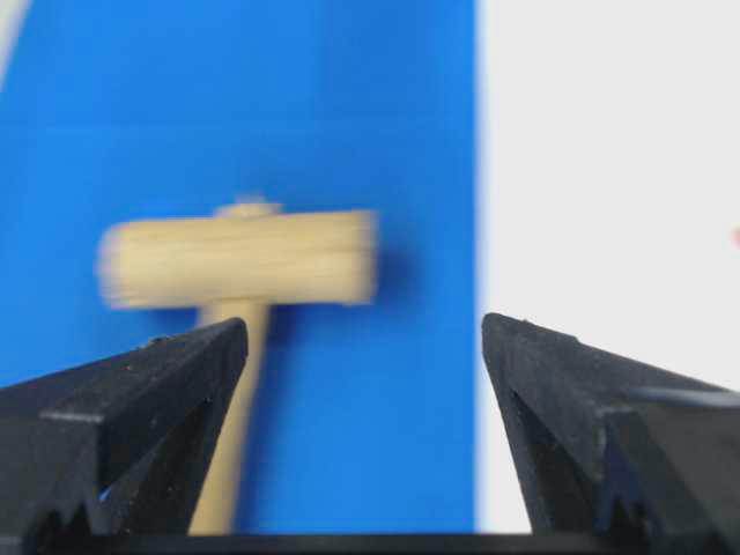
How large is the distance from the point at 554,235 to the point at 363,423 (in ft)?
0.405

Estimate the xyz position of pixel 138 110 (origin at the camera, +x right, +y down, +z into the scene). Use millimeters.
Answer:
(-130, -102, 431)

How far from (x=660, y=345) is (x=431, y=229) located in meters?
0.114

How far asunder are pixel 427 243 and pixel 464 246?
1.8 cm

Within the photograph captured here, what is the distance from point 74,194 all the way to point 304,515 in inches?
8.78

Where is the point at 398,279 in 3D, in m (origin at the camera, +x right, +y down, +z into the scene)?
(0.015, -0.004, 0.350)

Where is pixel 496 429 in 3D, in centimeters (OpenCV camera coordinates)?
(5.4, 5.8, 31.0)

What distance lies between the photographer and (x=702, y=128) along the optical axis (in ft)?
1.176

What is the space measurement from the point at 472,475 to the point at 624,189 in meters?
0.153

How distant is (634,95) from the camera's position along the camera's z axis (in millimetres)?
376

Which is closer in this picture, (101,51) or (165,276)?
(165,276)

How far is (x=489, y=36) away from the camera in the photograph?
0.410 m

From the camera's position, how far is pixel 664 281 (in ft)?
1.067

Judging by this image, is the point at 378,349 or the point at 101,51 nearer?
the point at 378,349

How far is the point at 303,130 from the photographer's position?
1.312ft

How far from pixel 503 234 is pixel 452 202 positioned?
0.097 ft

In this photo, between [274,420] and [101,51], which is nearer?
[274,420]

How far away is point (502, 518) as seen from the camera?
0.969 ft

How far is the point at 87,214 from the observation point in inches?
15.90

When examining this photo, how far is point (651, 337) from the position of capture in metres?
0.316

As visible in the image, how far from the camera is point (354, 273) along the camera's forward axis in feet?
1.061
